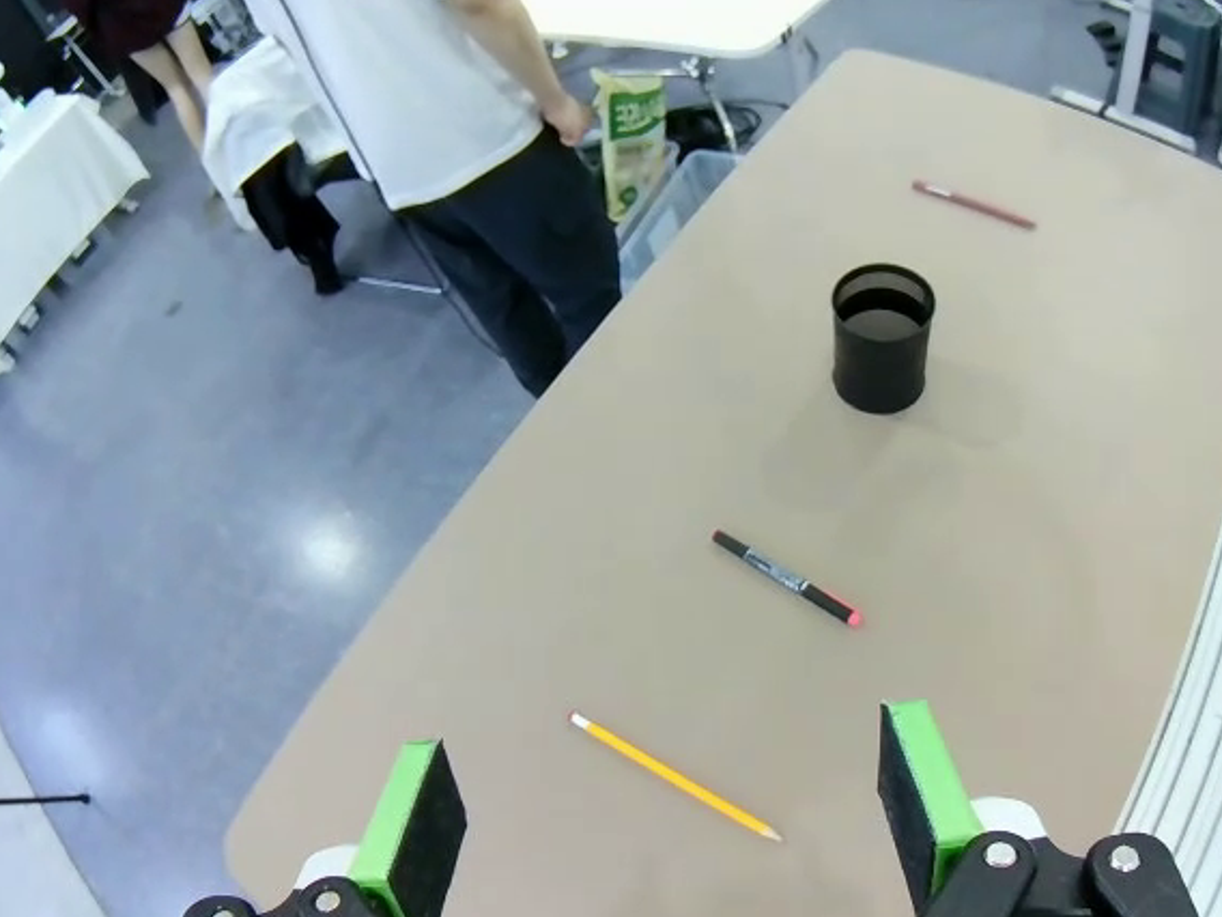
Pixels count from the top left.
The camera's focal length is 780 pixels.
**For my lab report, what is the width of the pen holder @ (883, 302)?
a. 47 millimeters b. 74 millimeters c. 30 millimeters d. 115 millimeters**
b

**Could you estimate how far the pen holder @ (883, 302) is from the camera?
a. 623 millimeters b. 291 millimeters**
a

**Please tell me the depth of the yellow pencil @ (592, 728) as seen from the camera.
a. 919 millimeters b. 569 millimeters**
b

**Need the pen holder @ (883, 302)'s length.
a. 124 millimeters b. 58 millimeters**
a

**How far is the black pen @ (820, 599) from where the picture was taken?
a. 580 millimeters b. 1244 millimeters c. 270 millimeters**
a

